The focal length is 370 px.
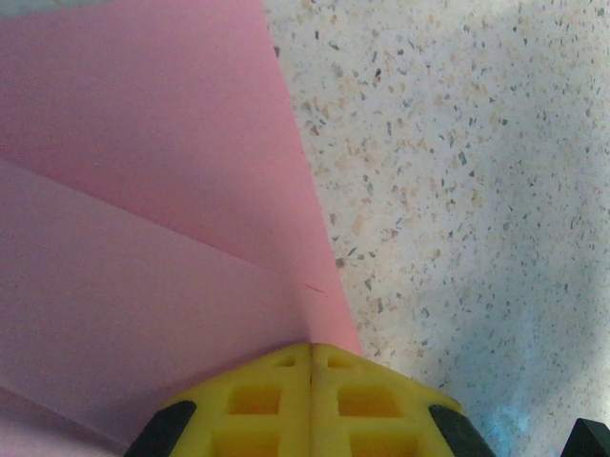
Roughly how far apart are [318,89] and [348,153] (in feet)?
0.057

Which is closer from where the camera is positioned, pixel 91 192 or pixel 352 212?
pixel 91 192

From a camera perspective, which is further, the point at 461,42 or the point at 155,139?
the point at 461,42

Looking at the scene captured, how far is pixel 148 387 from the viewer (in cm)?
6.9

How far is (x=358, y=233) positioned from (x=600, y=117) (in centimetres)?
16.6

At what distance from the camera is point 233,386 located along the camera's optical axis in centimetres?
7.1

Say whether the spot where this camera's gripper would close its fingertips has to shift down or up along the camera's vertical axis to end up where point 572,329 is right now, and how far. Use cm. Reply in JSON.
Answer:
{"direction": "down", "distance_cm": 2.0}

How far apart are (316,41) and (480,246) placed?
93mm

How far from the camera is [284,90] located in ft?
0.261

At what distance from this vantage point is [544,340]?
0.579 feet

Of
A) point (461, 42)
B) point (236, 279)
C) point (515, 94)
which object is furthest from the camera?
point (515, 94)

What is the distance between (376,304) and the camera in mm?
107

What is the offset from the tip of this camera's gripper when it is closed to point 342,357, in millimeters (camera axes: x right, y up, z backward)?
(7, 6, 12)

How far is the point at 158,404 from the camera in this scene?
0.231ft

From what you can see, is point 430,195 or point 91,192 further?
point 430,195

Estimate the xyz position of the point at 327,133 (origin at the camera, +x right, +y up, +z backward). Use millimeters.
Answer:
(5, 23, -90)

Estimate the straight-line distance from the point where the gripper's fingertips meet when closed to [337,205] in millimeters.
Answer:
41

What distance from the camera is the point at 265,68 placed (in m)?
0.076

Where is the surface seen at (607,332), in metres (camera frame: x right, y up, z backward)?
(0.188, -0.065, -0.228)

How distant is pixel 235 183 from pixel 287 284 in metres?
0.026

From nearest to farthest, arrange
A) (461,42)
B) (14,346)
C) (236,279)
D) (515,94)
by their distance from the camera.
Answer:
(14,346)
(236,279)
(461,42)
(515,94)

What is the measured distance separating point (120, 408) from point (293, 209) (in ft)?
0.168

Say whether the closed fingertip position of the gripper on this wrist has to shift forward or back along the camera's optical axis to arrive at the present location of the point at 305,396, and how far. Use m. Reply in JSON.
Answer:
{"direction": "back", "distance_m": 0.027}

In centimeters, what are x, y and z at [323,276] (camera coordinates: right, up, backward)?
(0.5, -1.2, -9.3)

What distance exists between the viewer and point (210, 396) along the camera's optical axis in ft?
0.217

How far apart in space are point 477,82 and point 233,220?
3.80 inches

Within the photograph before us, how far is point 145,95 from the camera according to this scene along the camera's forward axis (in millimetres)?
63
